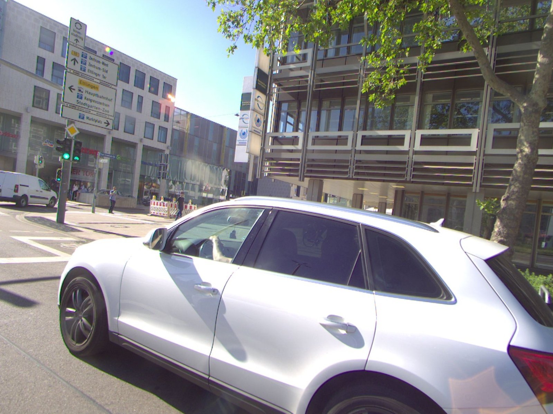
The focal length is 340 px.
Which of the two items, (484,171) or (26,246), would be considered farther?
(484,171)

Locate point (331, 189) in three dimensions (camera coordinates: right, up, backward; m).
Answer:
(3.73, 1.15, -23.20)

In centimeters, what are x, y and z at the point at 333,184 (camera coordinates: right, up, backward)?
(331, 123, -1972)

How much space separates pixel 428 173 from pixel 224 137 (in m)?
63.3

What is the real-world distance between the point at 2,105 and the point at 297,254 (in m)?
50.1

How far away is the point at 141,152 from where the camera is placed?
54274 millimetres

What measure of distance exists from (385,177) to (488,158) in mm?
3839

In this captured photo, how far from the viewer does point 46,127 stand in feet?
152

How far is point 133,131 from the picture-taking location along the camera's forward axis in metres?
53.1

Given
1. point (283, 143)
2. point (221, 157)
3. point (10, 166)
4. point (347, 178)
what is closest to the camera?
point (347, 178)

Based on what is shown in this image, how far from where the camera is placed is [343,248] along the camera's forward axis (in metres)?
3.09

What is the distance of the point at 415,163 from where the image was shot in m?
14.9

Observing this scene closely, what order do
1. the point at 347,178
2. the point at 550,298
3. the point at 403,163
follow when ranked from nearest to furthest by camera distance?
the point at 550,298 < the point at 403,163 < the point at 347,178

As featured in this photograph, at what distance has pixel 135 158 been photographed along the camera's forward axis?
53.9m

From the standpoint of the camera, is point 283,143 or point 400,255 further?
point 283,143

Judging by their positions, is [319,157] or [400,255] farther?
[319,157]

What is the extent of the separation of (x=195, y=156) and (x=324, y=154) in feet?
179

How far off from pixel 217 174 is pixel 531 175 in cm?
6715

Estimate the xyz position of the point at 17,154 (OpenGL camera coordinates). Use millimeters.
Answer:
(-32975, 6464, -43771)

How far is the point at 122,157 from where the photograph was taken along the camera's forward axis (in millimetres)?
51980

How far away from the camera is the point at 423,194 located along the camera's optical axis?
1782 cm

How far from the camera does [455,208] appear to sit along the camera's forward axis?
17043 millimetres

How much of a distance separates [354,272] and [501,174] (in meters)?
13.3
